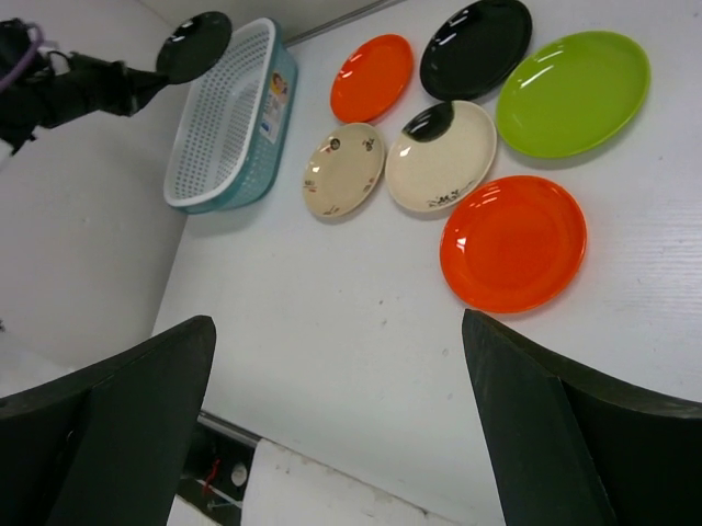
(1) narrower than 9 cm, the orange plate at pixel <516, 236>? Reply YES or NO.
Solution: NO
(2) I need the width of the cream plate at pixel <442, 153>. (Unit: cm)
Solution: roughly 14.9 cm
(3) Tell me the distance between the camera and the sticker at pixel <276, 99>. (Unit: cm)
Solution: roughly 72.4 cm
(4) If you measured from the camera, would the cream plate at pixel <442, 153> or the orange plate at pixel <516, 236> be closer?
Solution: the orange plate
